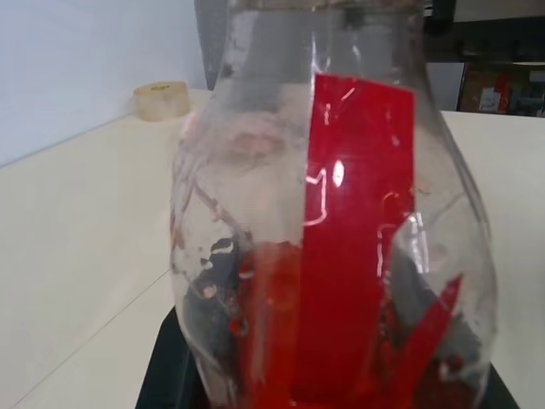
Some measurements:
1. What depth would a depth sensor at the camera report for the point at (103,350)? [centimeters] Number only.
25.9
2. The point at (42,385) from the point at (186,9), distance? [centimeters] Number only.
83.3
3. which of the point at (42,385) and the point at (146,315) does the camera see from farther away
point at (146,315)
4. how far away is the point at (514,286) from the camera in this shot
[centimeters] Number only.
27.1
5. I'm trying to figure out if the point at (77,375) or the point at (8,173) is closer to the camera. Which?
point at (77,375)
6. Check whether the distance from the camera to the point at (186,9) exceeds 100 centimeters. Write 1 for yes and 0 for no.
0
